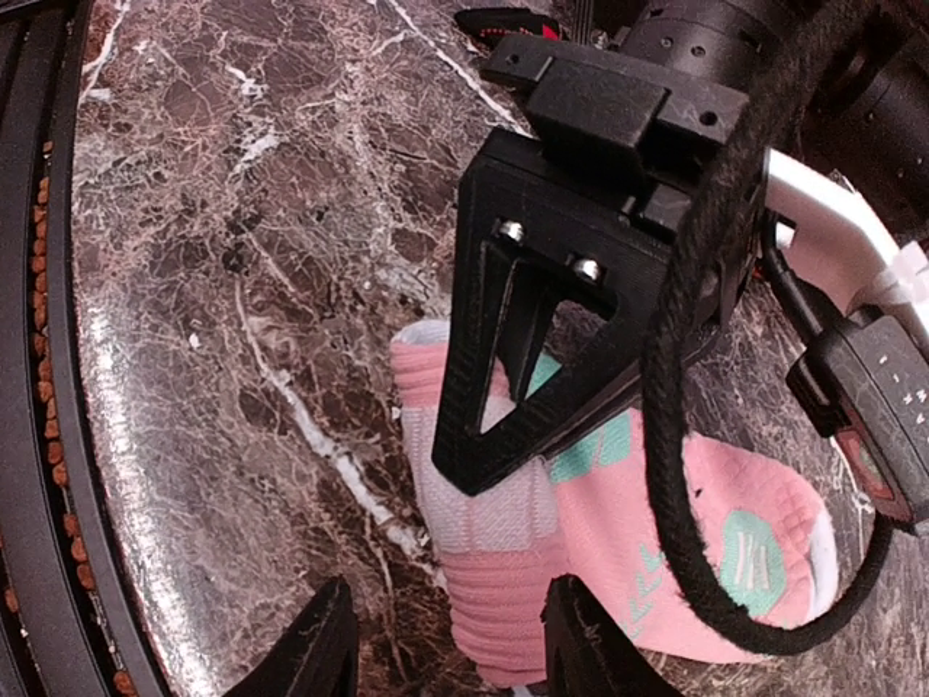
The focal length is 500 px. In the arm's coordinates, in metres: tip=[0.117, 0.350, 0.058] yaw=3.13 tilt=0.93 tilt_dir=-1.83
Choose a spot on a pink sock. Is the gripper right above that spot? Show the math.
Pink sock: pixel (588, 482)
Spot straight below the gripper: (400, 591)
Gap right in the image ≈ 0.053 m
Gap up in the image ≈ 0.032 m
Image right, in the arm's axes = (cos(yaw), sin(yaw)) = (cos(3.13), sin(3.13)) = (-1.000, 0.012)
Image up, in the arm's axes = (-sin(yaw), cos(yaw)) = (-0.012, -1.000)
Move = gap right × image right + gap up × image up = 0.053 × (-1.000, 0.012) + 0.032 × (-0.012, -1.000) = (-0.053, -0.031) m
Target = tip + move = (0.117, 0.350) + (-0.053, -0.031) = (0.064, 0.319) m
Distance to move = √((-0.053)² + (-0.031)²) = 0.061 m
Lined up (within 0.02 m)? 0.061 ≥ 0.02, so no
